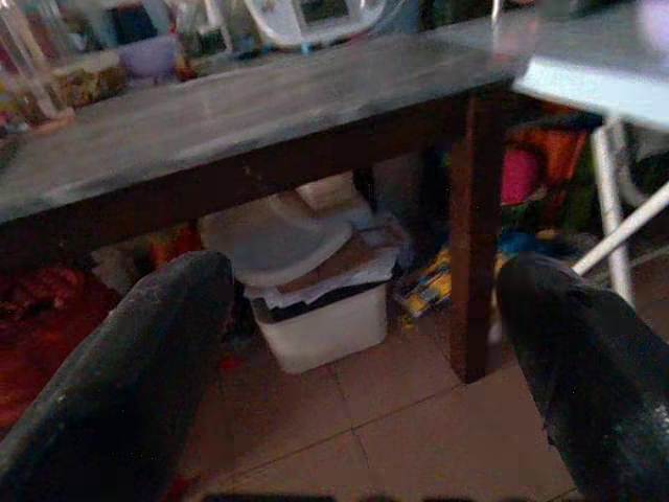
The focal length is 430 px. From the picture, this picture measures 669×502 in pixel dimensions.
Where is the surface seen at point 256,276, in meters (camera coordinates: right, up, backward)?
(-0.178, -0.057, -0.924)

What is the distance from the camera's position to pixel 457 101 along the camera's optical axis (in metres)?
0.556

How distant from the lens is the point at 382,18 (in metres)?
0.817

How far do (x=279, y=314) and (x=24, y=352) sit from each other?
44.8 cm

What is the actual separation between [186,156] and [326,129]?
16.0cm

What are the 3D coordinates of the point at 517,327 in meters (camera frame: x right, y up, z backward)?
(0.039, -0.017, -0.091)

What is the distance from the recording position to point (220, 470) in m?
0.876

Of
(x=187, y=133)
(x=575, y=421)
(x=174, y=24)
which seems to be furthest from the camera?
(x=174, y=24)

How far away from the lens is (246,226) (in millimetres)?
1078

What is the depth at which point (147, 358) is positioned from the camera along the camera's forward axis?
2.52 inches

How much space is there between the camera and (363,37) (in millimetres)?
811

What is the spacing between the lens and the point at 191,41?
2.999 ft

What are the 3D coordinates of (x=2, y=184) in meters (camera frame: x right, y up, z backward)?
(-0.379, 0.074, -0.477)

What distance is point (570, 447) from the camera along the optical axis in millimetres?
73

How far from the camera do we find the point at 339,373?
1.017 m

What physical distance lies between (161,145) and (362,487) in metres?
0.705

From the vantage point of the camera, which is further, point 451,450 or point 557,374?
point 451,450

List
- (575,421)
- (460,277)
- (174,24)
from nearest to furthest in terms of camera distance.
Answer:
(575,421) < (460,277) < (174,24)

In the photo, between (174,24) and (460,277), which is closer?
(460,277)

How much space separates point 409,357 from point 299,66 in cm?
68.6

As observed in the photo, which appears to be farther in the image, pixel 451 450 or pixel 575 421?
pixel 451 450

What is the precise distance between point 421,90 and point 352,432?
2.293 feet

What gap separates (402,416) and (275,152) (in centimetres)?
65.3
